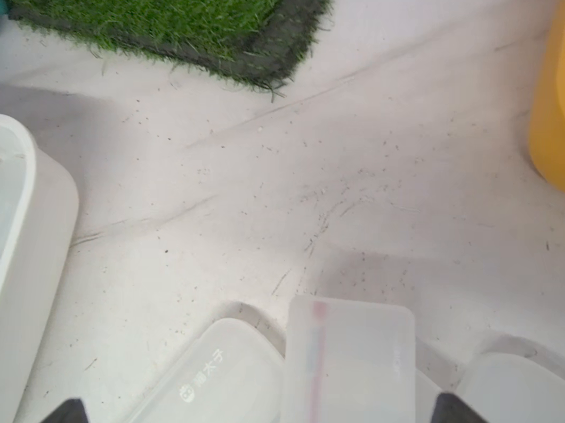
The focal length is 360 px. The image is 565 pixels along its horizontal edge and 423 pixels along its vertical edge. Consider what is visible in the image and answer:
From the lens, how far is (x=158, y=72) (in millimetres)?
321

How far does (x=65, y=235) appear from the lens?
269 mm

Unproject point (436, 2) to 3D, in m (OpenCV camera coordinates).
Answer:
(0.124, -0.159, 0.302)

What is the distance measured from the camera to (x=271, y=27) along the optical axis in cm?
30.1

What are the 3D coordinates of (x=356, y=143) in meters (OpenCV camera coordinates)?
(0.056, -0.048, 0.280)

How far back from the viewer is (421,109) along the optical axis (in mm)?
280

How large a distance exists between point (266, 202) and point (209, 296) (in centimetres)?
7.9

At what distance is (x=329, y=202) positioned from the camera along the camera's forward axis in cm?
27.1

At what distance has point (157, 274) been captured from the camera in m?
0.273

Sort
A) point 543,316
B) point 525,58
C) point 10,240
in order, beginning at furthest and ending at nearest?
1. point 525,58
2. point 543,316
3. point 10,240

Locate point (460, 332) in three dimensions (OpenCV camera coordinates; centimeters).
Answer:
(11.3, 7.2, 23.9)

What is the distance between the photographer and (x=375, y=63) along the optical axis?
29.5 centimetres

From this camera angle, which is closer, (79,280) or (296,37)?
(79,280)

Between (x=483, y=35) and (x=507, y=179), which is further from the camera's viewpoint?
(x=483, y=35)

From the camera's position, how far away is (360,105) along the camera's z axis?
288 millimetres

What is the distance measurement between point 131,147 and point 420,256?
24.6 cm

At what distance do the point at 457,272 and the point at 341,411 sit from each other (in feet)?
0.382

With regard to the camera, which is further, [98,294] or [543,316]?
[98,294]

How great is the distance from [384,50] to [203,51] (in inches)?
5.89

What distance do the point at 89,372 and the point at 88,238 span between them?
0.323 ft

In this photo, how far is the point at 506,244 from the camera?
0.817 feet

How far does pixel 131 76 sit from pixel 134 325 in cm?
20.9

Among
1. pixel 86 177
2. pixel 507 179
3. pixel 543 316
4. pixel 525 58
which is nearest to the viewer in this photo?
pixel 543 316
